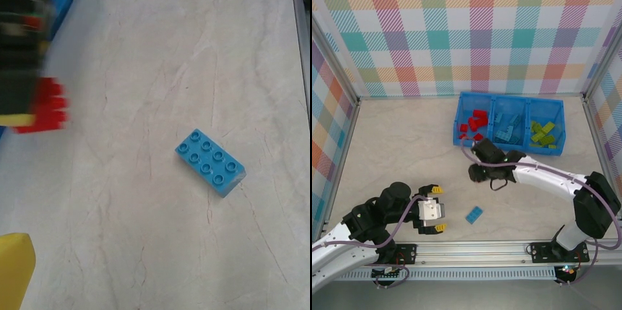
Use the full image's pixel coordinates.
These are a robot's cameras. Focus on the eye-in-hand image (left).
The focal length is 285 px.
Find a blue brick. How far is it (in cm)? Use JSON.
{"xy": [209, 162], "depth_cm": 26.2}
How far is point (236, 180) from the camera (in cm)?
25.8
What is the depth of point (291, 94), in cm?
28.7
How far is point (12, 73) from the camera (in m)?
0.172
